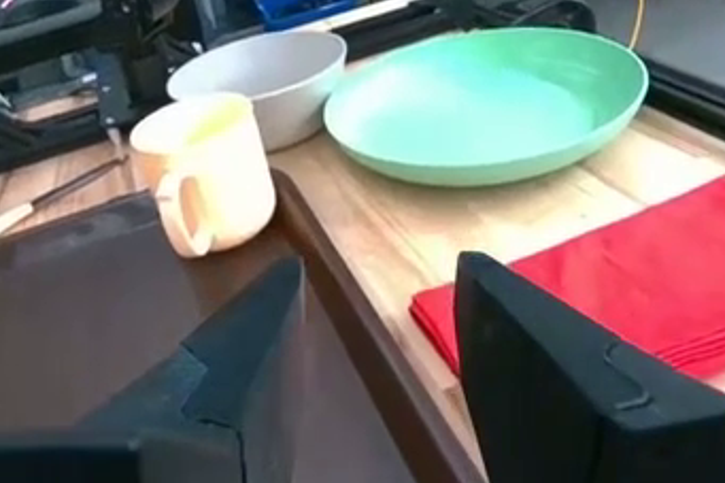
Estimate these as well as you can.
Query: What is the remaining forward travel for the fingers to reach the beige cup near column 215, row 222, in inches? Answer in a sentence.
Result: The beige cup near column 215, row 222 lies ahead of the gripper tips, along the gripper axis, by 12.8in.
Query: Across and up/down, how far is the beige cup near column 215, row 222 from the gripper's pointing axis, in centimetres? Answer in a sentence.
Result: The sideways and vertical offset from the gripper's axis to the beige cup near column 215, row 222 is 7.6cm to the left and 14.5cm down.
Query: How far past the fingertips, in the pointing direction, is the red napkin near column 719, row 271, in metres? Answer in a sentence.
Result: The gripper's remaining advance to be level with the red napkin near column 719, row 271 is 0.222m.
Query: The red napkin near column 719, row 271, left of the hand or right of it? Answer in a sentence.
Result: Relative to my fingers, the red napkin near column 719, row 271 is on my right.
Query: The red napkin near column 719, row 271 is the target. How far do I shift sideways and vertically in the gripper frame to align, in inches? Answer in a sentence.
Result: To line the gripper up with the red napkin near column 719, row 271 in its own frame, it should move 8.0in to the right and 4.9in down.
